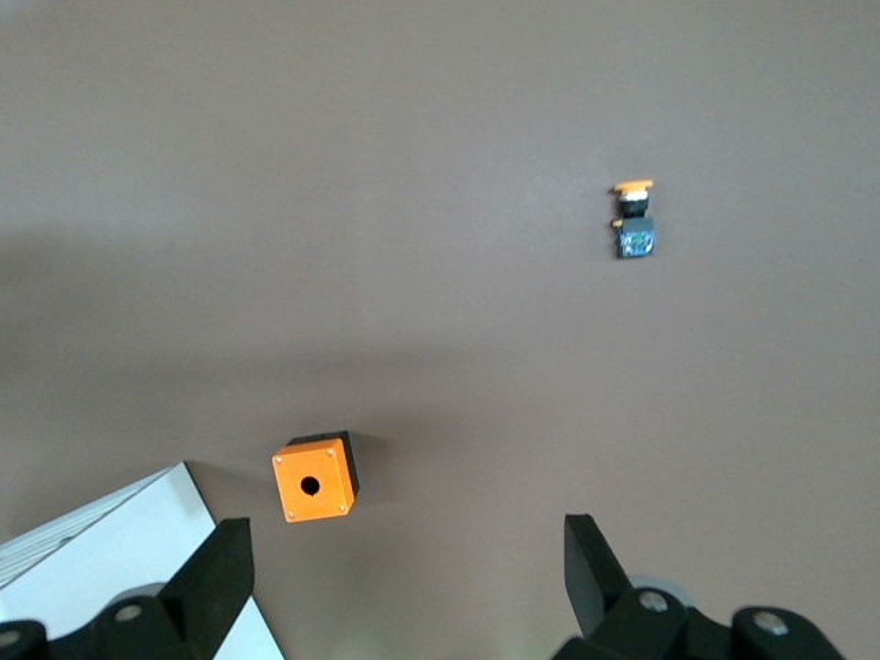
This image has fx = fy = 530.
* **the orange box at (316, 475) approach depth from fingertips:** 40 cm.
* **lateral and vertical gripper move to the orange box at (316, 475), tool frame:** Left 12 cm, down 14 cm.
